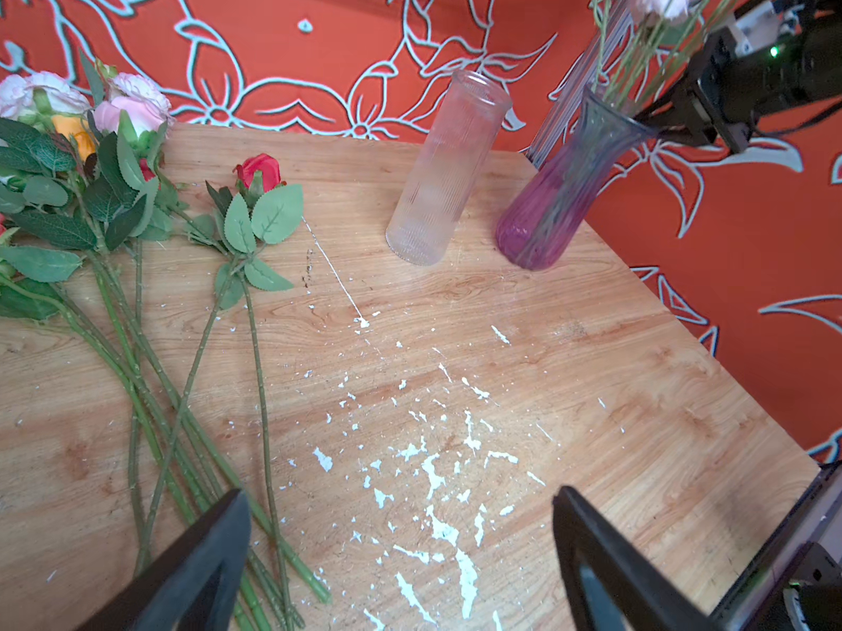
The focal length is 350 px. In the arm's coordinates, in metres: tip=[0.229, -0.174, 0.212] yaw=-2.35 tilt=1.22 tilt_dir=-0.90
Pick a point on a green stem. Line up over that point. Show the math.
Green stem: pixel (266, 437)
Going straight down, the gripper lands at: (302, 594)
Offset right in the picture ≈ -0.044 m
Offset up in the picture ≈ 0.087 m
Picture right, in the arm's axes = (cos(yaw), sin(yaw)) = (cos(-2.35), sin(-2.35)) = (-0.703, -0.711)
Picture up, in the arm's axes = (-sin(yaw), cos(yaw)) = (0.711, -0.703)
Move = offset right × picture right + offset up × picture up = -0.044 × (-0.703, -0.711) + 0.087 × (0.711, -0.703) = (0.093, -0.030) m
Target = tip + move = (0.229, -0.174) + (0.093, -0.030) = (0.322, -0.204) m
Distance to move = √(0.093² + (-0.030)²) = 0.098 m
Lined up before the move (within 0.02 m)? 0.098 ≥ 0.02, so no
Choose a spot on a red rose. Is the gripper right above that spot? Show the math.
Red rose: pixel (262, 163)
Going straight down, the gripper lands at: (302, 594)
Offset right in the picture ≈ -0.116 m
Offset up in the picture ≈ 0.375 m
Picture right, in the arm's axes = (cos(yaw), sin(yaw)) = (cos(-2.35), sin(-2.35)) = (-0.703, -0.711)
Picture up, in the arm's axes = (-sin(yaw), cos(yaw)) = (0.711, -0.703)
Move = offset right × picture right + offset up × picture up = -0.116 × (-0.703, -0.711) + 0.375 × (0.711, -0.703) = (0.348, -0.181) m
Target = tip + move = (0.229, -0.174) + (0.348, -0.181) = (0.577, -0.355) m
Distance to move = √(0.348² + (-0.181)²) = 0.392 m
Lined up (within 0.02 m)? 0.392 ≥ 0.02, so no
